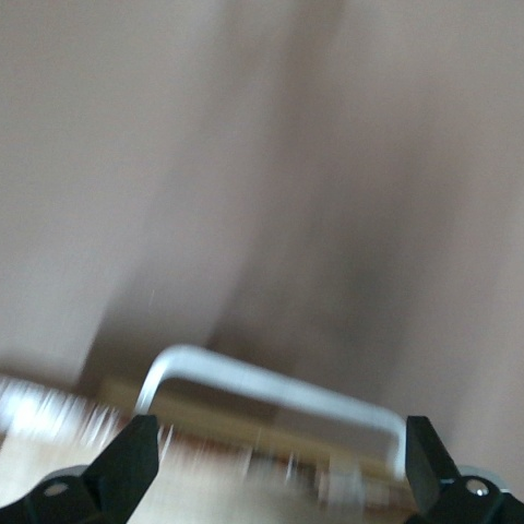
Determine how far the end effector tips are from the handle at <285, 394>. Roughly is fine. 10 inches.
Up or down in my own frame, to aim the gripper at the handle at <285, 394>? Down.
